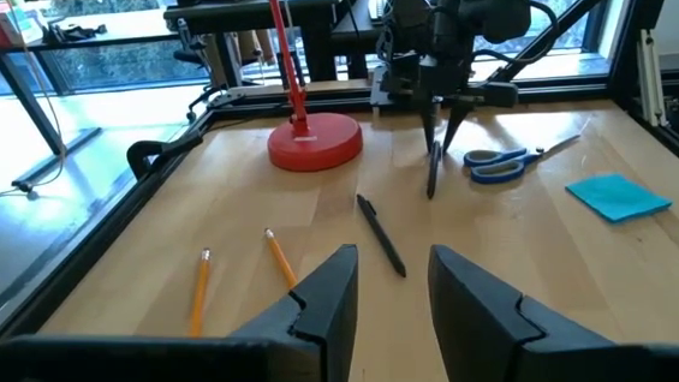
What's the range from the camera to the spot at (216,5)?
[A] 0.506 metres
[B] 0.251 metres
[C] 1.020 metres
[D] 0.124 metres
C
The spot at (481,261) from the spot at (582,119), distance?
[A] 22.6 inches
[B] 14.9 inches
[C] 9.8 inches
B
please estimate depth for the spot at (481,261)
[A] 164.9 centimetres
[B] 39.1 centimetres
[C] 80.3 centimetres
B
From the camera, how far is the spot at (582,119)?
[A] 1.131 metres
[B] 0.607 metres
B
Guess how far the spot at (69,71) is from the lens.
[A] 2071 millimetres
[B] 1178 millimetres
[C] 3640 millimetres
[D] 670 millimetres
C
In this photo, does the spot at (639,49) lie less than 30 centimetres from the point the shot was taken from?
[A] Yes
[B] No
B
